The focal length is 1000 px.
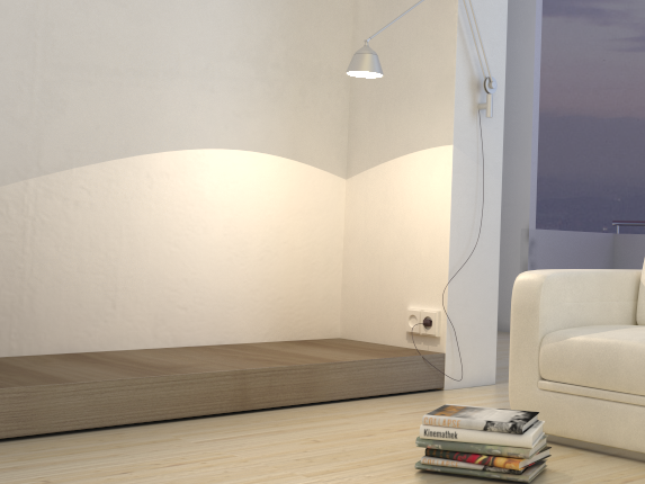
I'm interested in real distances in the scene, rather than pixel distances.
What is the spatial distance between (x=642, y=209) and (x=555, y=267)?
11.1 ft

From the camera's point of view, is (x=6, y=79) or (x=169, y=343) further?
(x=169, y=343)

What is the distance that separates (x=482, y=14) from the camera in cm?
451

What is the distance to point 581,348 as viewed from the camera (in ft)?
10.4

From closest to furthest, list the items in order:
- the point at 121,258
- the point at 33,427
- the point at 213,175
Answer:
the point at 33,427
the point at 121,258
the point at 213,175

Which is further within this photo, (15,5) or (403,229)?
(403,229)

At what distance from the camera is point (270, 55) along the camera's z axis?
15.2ft

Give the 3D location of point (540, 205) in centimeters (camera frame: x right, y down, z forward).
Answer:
(234, -39, 1056)

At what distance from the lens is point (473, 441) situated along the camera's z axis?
2.78 meters

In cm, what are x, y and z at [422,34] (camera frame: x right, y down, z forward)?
(46, -96, 457)

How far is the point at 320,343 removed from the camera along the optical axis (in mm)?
4657

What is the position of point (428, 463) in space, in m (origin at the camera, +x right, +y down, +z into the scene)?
(0.30, 0.62, 2.83)

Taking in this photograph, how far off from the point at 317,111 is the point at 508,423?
95.1 inches

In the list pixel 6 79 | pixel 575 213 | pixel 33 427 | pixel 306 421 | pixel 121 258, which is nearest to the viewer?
pixel 33 427

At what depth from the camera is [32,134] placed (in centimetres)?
392

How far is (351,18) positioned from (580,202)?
6.18m

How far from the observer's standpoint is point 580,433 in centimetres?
319

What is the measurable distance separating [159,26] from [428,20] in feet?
3.98

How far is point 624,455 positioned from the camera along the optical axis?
10.2 ft

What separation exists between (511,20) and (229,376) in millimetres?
4685

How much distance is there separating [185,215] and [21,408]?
4.49 feet

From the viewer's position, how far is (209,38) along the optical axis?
4410 mm

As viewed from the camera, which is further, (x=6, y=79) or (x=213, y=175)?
(x=213, y=175)
